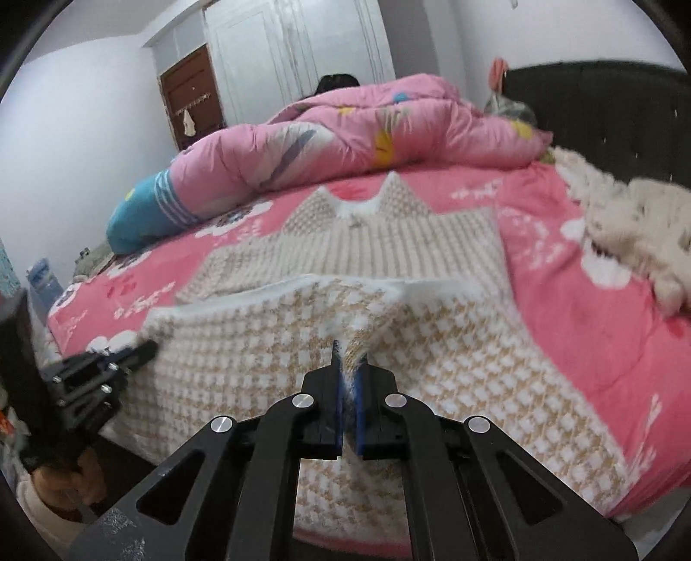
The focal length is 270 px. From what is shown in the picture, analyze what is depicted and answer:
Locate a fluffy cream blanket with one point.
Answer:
(638, 225)

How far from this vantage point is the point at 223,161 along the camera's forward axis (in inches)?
22.72

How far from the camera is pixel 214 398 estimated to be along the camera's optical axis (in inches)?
5.63

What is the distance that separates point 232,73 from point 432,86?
2.298m

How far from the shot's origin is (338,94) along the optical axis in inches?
24.93

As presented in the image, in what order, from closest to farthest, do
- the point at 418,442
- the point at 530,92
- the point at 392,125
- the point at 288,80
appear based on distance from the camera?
1. the point at 418,442
2. the point at 392,125
3. the point at 530,92
4. the point at 288,80

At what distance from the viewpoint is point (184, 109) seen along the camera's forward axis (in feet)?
6.501

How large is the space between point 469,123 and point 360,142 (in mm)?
308

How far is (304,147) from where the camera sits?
601 mm

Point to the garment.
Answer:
[454, 345]

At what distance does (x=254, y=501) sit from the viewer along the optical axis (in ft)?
0.136

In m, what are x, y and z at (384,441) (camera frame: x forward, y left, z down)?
(0.068, -0.009, 0.046)

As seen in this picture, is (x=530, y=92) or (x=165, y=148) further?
(x=165, y=148)

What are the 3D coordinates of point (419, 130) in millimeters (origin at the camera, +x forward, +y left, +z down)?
(587, -171, -398)

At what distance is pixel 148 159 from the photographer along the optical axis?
1.902 metres

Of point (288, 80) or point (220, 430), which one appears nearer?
point (220, 430)

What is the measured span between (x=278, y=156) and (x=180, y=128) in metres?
2.693

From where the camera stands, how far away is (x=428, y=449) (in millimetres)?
59

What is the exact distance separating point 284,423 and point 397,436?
0.034 metres

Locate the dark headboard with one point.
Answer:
[605,103]
